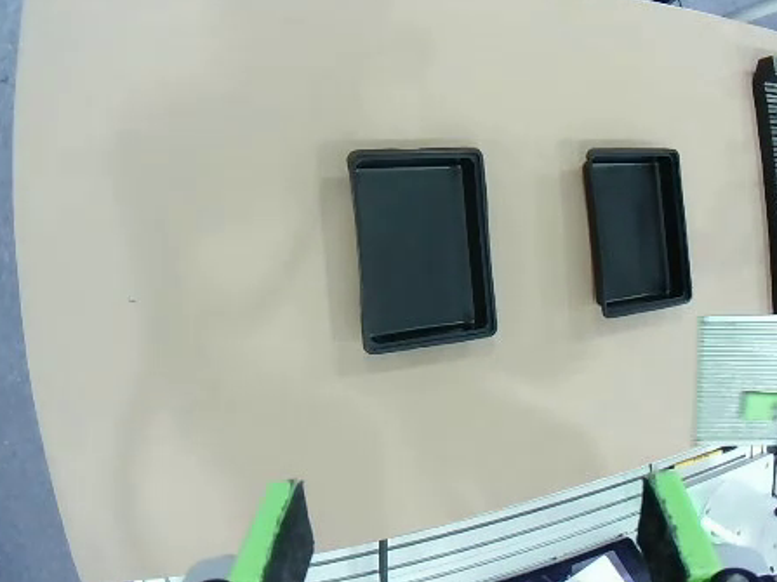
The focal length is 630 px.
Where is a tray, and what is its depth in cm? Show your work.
Location: (426, 284)
Endpoints: (414, 151), (430, 345)
Apparent size = sqrt((430 - 414)**2 + (345 - 151)**2) = 195 px
Actual size ~ 18.9 cm
Depth = focal length * actual size / apparent size = 630 * 18.9 / 195 = 61.1 cm
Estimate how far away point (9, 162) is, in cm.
111.3
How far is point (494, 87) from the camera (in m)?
0.65
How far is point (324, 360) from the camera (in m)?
0.59
